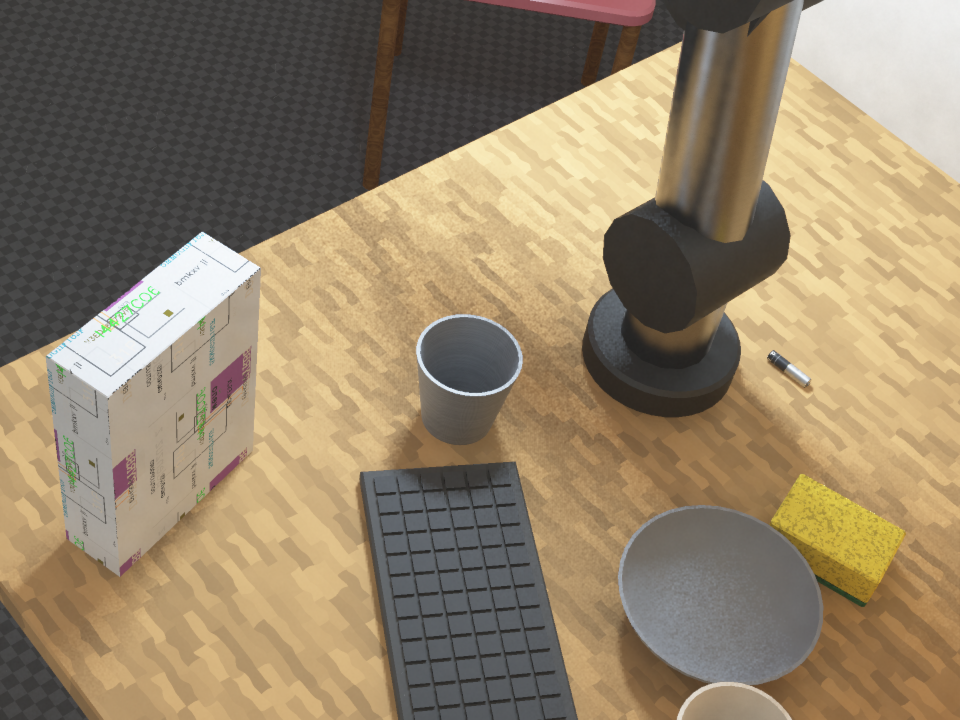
Query: The box at column 156, row 400 vs the sponge at column 838, row 538, which is nearer the lens? Use a full sentence.
Result: The box at column 156, row 400 and the sponge at column 838, row 538 differ in depth, and the closer of them is the box.
Query: how far away is the cup at column 468, row 369 from the camera in this shot
Use a full sentence.
Result: The range from the camera to the cup at column 468, row 369 is 1.31 m.
Query: which one is more distant the surface at column 700, row 606 or the surface at column 482, row 70
Use a full sentence.
Result: Looking at the surface at column 700, row 606 and the surface at column 482, row 70, the one further back is the surface at column 482, row 70.
Query: what's the real distance the bowl at column 720, row 595 to the sponge at column 838, row 538
Use a full sentence.
Result: Measured in 3D, the distance from the bowl at column 720, row 595 to the sponge at column 838, row 538 is 0.11 m.
Query: Depth to the bowl at column 720, row 595, please. Use a full sentence.
Result: The camera depth at the bowl at column 720, row 595 is 1.23 m.
Query: What's the distance to the surface at column 820, row 503 from the camera position? Use a full sentence.
Result: Measured from the camera, the surface at column 820, row 503 is 1.26 m away.
Query: If I'm looking through this camera, how far away is the surface at column 113, row 561? Use a full sentence.
Result: Relative to the camera, the surface at column 113, row 561 sits at a depth of 1.16 m.
